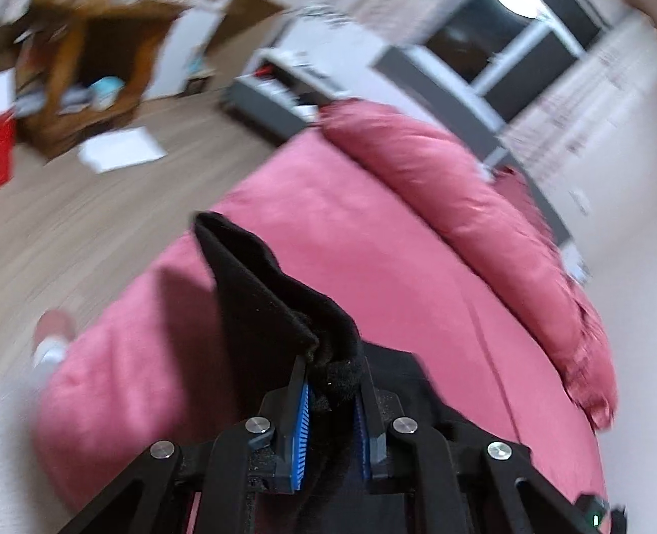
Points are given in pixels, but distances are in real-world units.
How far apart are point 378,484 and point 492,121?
2.29 meters

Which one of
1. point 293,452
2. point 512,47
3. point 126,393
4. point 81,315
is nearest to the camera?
point 293,452

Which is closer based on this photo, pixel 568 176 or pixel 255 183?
pixel 255 183

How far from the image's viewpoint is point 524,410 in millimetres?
528

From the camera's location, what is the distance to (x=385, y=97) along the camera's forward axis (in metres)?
1.65

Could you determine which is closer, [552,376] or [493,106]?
[552,376]

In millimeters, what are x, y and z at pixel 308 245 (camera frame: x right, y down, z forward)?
(-28, -31, 441)

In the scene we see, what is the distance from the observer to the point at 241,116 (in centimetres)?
171.5

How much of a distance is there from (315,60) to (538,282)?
1669 mm

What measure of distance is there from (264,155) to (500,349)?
1.43m

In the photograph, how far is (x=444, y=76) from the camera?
66.45 inches

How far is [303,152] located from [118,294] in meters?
0.59

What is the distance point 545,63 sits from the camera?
1.39m

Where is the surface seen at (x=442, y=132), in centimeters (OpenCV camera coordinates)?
(33.1, -39.8, 80.8)

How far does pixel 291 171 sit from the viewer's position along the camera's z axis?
56.2 centimetres

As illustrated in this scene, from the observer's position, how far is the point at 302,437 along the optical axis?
76 millimetres

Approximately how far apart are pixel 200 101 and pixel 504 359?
1909mm

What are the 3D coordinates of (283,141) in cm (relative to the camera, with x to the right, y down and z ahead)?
(-26.7, -74.3, 171.8)

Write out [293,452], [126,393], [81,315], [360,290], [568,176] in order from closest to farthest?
1. [293,452]
2. [126,393]
3. [360,290]
4. [81,315]
5. [568,176]

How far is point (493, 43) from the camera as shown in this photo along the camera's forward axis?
4.847 ft

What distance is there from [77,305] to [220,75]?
6.036 ft

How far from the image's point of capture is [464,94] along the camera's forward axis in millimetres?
1726
